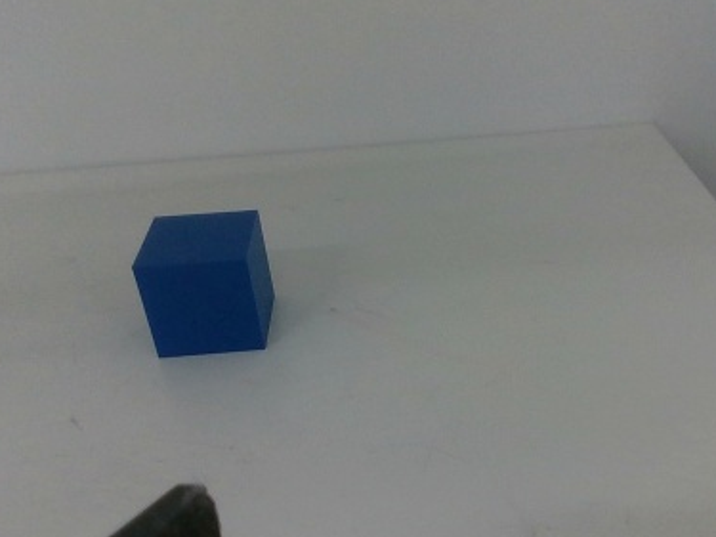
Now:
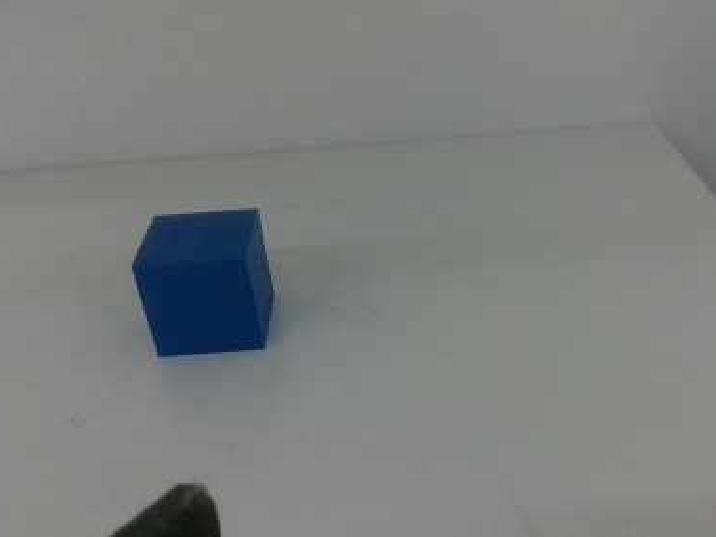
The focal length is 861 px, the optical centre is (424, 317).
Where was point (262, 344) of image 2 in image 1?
[262, 345]
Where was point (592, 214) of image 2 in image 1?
[592, 216]
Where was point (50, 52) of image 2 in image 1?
[51, 53]
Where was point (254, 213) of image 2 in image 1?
[254, 214]
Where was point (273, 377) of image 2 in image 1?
[274, 378]
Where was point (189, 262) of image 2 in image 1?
[190, 263]
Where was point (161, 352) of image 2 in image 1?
[161, 353]
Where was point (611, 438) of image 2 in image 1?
[611, 439]
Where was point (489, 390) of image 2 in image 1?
[489, 391]
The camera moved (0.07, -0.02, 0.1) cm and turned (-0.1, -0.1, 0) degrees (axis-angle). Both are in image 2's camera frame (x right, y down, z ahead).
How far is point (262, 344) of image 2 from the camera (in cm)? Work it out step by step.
Match in image 1: (262, 345)
Lens distortion: small
With the camera's turn undone = (262, 345) rotated by (0.1, 0.1, 0) degrees = (264, 343)
Disparity in x = 264 - 262 = 2 px, too small to triangulate
Depth by eye ≈ 41.5 cm
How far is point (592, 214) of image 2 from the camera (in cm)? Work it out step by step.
Match in image 1: (592, 216)
Lens distortion: small
With the camera's turn undone = (592, 216) rotated by (0.1, 0.1, 0) degrees = (594, 214)
Disparity in x = 594 - 592 = 2 px, too small to triangulate
Depth by eye ≈ 51.9 cm
